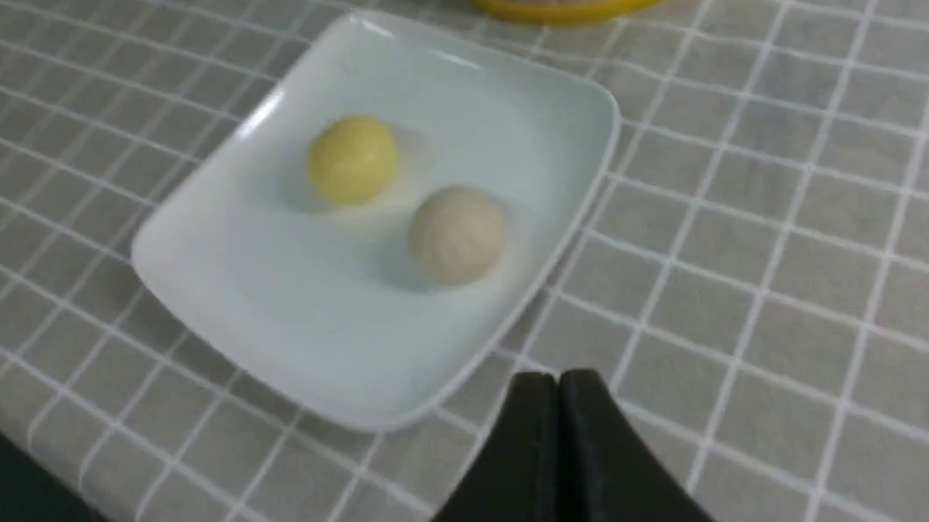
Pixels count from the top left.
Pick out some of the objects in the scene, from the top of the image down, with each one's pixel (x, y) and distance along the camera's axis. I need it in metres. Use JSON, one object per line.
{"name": "yellow ball", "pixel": [355, 158], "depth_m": 0.464}
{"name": "beige ball", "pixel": [457, 235], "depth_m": 0.412}
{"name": "white tray", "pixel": [329, 308], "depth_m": 0.445}

